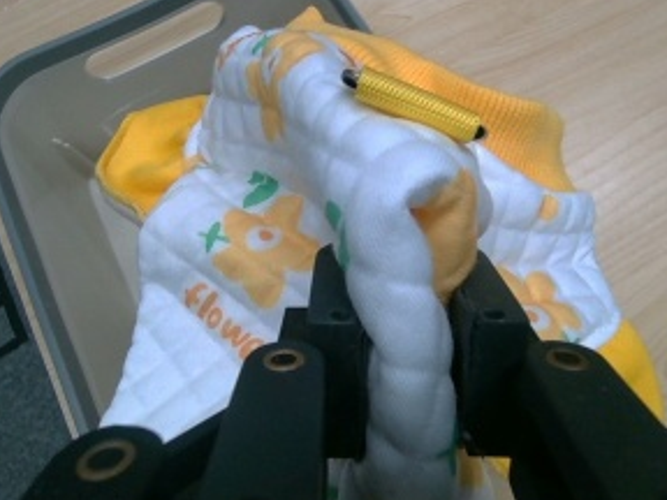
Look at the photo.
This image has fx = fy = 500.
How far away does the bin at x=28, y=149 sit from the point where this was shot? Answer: 28 centimetres.
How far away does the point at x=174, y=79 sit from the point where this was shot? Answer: 31 centimetres.
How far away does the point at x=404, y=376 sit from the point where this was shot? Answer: 8 centimetres.
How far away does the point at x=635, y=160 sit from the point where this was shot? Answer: 31 centimetres.
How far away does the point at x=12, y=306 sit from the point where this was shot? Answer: 97 centimetres.
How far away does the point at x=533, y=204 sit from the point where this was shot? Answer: 11 centimetres.
